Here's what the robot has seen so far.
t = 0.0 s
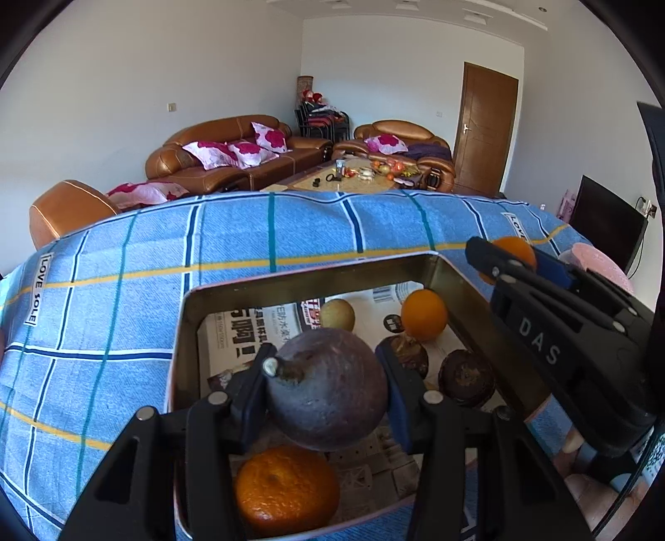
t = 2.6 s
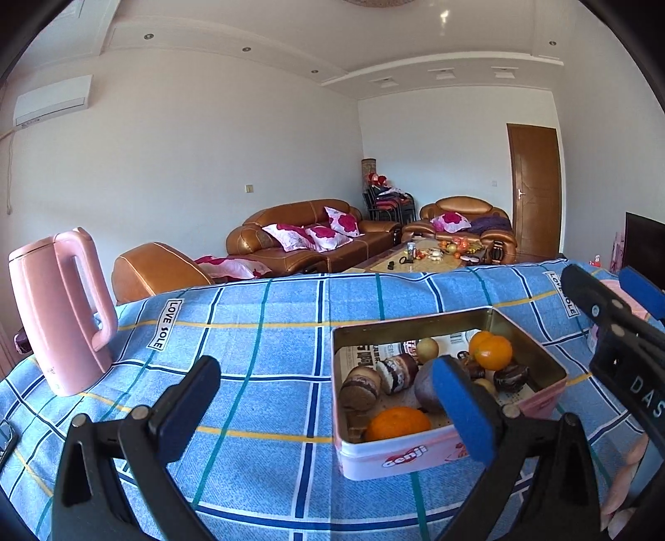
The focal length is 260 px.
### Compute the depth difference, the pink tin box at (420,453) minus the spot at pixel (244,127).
-85.9 inches

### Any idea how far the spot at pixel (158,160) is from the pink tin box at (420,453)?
97.4 inches

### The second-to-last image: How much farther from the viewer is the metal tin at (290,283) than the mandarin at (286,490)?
3.9 inches

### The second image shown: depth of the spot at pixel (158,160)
66.0 inches

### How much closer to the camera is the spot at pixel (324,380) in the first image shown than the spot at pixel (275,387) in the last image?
6.5 inches

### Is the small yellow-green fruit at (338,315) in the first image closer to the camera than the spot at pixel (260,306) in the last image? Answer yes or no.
yes

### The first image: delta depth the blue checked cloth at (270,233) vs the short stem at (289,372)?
5.6 inches

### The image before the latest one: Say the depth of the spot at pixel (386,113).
124.0 inches

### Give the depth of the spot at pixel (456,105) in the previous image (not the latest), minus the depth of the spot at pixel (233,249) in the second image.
15.7 inches

